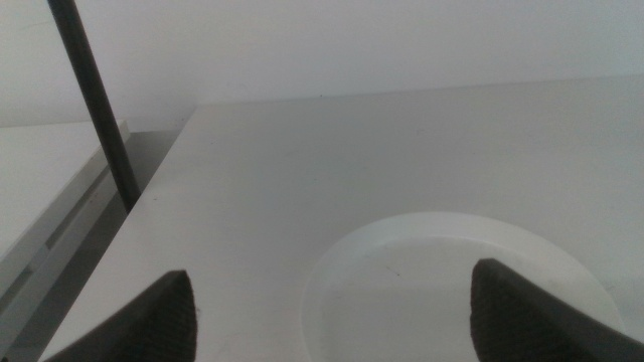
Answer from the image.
Prompt: What's the z-distance of the dark upright rod at pixel x=96, y=101 from the camera (centimeters)?
Response: 39.0

Prompt: Using depth, how far is the white bowl at pixel x=453, y=293 from the dark upright rod at pixel x=96, y=101 (centimeters)?
Response: 32.6

Prompt: The spot at x=206, y=312 is how far from the spot at x=507, y=154 (centimeters)?
Response: 32.2

Prompt: Please report the distance between the lens and the white bowl at pixel x=453, y=293. In centimeters, please.
Response: 30.5

Prompt: Depth reading at the spot at x=551, y=166 (centimeters)?
Response: 43.0

Prompt: The spot at x=433, y=124 or the spot at x=507, y=154: which one is nearer the camera?
Response: spot at x=507, y=154

Prompt: In terms of depth, which comes first from the camera: the spot at x=206, y=312 or the spot at x=513, y=118?
Response: spot at x=206, y=312

Prompt: Could you estimate how far the spot at x=628, y=121 is from the camera (centimeters)?
Response: 49.4

